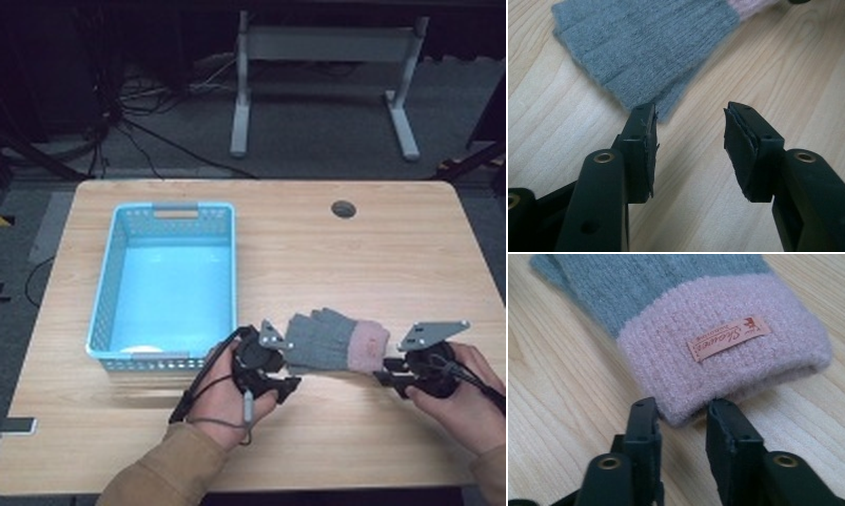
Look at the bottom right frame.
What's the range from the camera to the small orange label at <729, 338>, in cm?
10.9 cm
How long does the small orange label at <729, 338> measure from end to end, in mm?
32 mm
